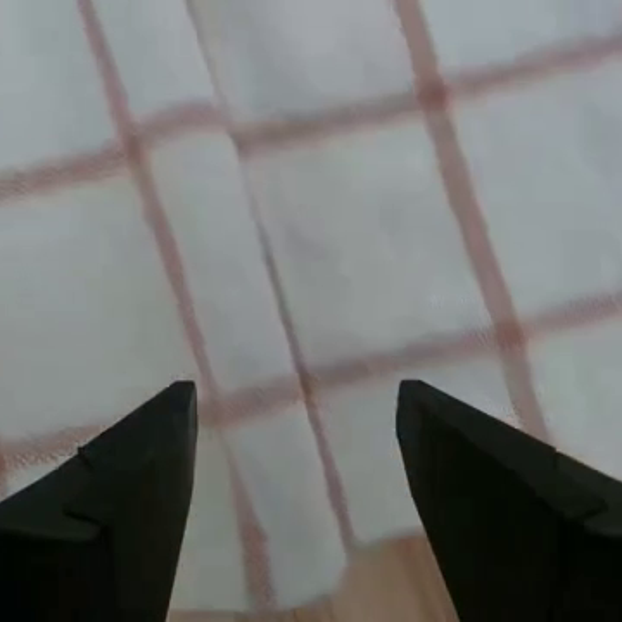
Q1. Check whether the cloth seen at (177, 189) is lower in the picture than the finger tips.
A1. no

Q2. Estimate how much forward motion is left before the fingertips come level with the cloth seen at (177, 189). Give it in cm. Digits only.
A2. 5.9

